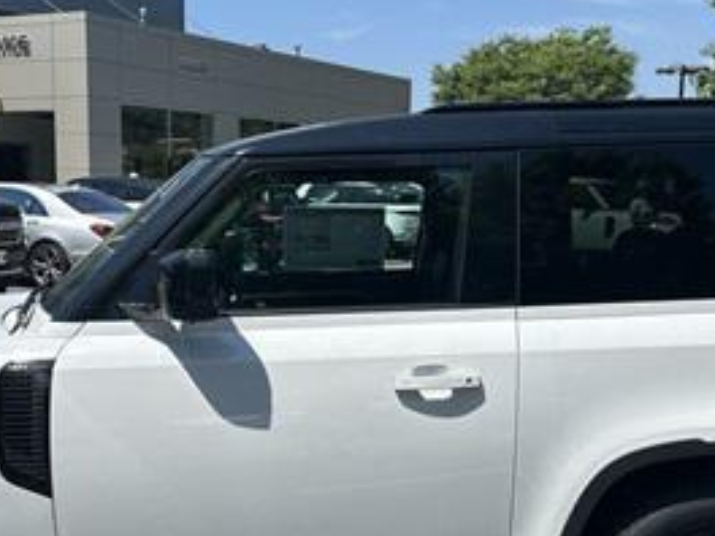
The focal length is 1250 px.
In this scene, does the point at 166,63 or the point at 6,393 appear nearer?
the point at 6,393

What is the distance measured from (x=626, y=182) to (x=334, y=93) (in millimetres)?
43906

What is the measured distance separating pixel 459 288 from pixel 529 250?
9.3 inches

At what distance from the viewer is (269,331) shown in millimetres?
3636

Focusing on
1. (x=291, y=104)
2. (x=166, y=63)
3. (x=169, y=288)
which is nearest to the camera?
(x=169, y=288)

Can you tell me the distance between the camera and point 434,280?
376cm

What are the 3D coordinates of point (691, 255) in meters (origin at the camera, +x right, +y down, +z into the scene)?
(0.99, -0.03, 3.79)

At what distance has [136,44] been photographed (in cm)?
3407

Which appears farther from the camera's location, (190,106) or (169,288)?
(190,106)

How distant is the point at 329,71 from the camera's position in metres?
46.8

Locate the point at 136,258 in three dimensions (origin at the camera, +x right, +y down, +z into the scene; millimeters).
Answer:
(-655, -27, 3710)

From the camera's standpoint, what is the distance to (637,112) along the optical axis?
3.90 meters

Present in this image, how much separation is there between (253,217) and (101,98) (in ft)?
96.7

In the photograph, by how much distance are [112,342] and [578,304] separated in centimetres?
137

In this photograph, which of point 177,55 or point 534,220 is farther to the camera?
point 177,55

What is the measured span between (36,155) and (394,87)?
20711mm

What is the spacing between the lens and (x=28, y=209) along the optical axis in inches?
719

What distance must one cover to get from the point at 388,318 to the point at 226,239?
542mm

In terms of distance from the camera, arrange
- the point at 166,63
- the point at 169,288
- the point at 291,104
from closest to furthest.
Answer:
the point at 169,288 < the point at 166,63 < the point at 291,104

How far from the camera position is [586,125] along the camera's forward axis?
3.85 m

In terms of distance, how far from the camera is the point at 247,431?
3579mm

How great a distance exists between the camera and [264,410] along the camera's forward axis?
3582 mm

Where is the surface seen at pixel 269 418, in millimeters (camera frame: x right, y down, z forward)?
(-254, 433, 3581)
